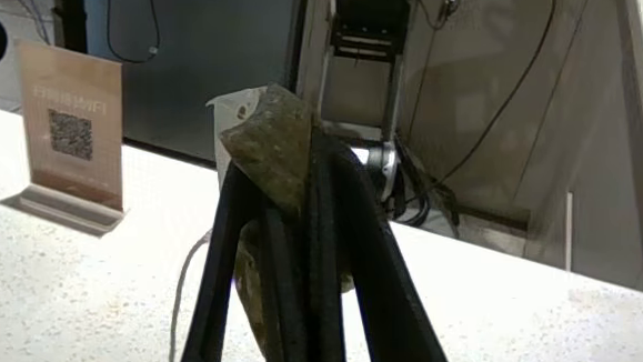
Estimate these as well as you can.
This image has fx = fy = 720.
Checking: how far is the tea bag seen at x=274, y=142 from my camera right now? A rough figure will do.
approximately 12 cm
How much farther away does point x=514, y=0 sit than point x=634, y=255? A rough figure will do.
approximately 71 cm
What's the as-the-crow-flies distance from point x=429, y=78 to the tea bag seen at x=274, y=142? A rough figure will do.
approximately 174 cm
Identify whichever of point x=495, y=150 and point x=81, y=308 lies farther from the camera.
point x=495, y=150
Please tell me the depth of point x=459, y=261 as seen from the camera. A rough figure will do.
approximately 66 cm
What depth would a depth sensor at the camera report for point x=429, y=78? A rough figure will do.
approximately 182 cm
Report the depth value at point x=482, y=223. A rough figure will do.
approximately 201 cm
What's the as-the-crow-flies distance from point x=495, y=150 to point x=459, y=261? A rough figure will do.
approximately 129 cm
